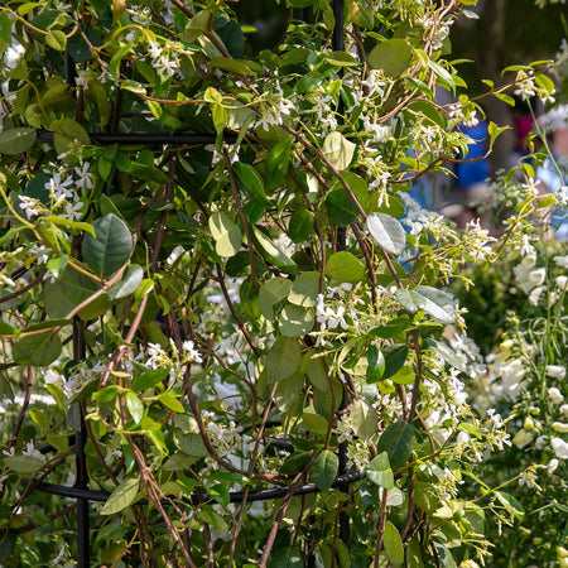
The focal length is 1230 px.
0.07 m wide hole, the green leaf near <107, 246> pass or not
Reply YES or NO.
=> YES.
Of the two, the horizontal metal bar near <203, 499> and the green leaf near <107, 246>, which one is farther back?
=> The horizontal metal bar.
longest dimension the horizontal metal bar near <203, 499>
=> About 0.38 m.
